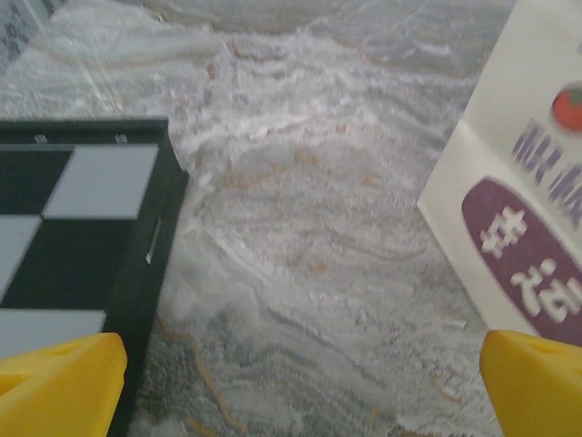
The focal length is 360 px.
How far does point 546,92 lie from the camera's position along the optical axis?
108mm

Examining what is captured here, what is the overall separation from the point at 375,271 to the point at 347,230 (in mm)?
26

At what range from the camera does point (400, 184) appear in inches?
8.04

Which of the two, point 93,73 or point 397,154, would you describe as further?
point 93,73

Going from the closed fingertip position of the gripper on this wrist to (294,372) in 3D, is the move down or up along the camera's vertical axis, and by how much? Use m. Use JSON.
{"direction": "down", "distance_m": 0.029}

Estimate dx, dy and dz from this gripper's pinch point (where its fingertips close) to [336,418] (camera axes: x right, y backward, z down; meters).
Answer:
(0.015, -0.046, 0.043)

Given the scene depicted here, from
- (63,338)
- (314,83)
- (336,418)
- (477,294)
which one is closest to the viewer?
(63,338)

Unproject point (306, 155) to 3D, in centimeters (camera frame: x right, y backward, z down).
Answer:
(0.7, -21.8, -3.9)

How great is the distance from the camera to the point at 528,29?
10.9cm

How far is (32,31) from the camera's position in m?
0.356

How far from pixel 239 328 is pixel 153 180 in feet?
0.253

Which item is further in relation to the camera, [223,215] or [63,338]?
[223,215]

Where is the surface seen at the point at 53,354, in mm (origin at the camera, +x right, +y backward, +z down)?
(-54, -79, 30)

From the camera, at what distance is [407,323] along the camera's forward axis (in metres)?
0.159

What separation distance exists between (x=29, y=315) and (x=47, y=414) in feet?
0.235

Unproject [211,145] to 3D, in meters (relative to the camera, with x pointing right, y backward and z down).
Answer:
(-0.053, -0.225, -0.047)

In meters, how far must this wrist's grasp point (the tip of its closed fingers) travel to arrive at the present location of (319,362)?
0.064

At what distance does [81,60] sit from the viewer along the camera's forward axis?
11.15 inches

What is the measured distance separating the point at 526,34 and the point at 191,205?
165 millimetres

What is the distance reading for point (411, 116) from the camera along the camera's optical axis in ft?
0.777

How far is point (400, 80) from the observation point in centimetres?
25.9

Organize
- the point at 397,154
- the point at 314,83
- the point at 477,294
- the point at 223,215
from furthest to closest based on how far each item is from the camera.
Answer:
the point at 314,83 → the point at 397,154 → the point at 223,215 → the point at 477,294

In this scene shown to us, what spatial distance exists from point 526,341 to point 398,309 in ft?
0.272

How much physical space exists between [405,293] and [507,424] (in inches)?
3.35

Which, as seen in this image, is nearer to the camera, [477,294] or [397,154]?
[477,294]

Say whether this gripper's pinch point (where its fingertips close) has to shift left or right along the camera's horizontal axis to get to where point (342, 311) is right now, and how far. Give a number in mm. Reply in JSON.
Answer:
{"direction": "right", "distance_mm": 20}

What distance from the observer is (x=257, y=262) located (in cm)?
17.8
